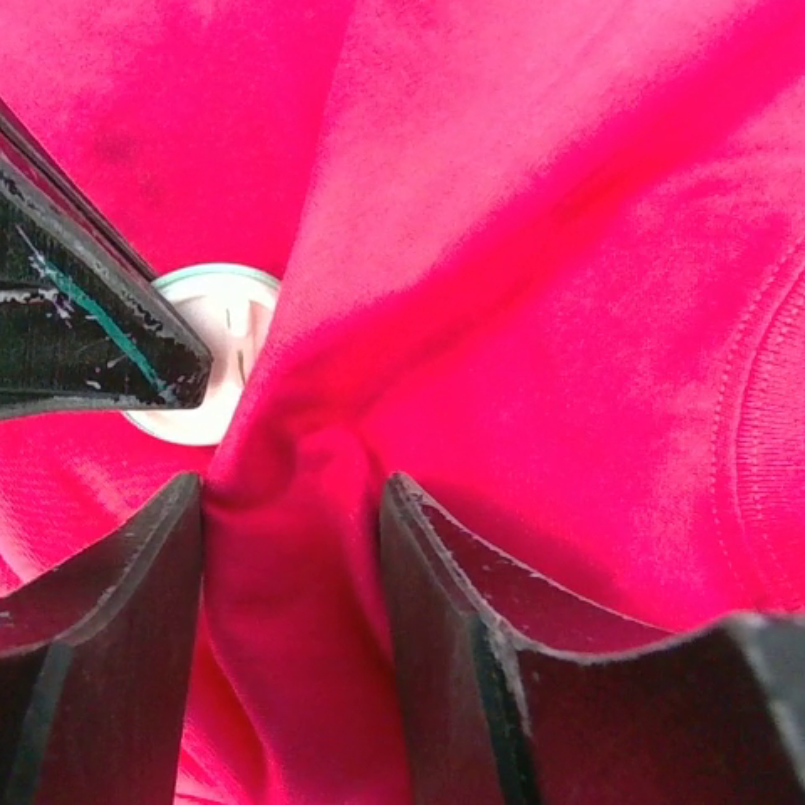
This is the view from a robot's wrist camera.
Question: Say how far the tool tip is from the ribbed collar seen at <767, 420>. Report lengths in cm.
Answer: 8.9

